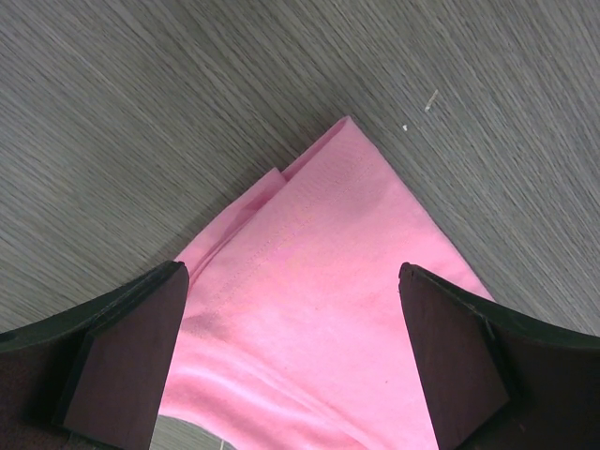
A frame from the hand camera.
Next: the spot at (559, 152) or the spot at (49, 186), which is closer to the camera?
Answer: The spot at (49, 186)
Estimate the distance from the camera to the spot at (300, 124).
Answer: 17.3 cm
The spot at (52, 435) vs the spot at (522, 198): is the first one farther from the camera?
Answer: No
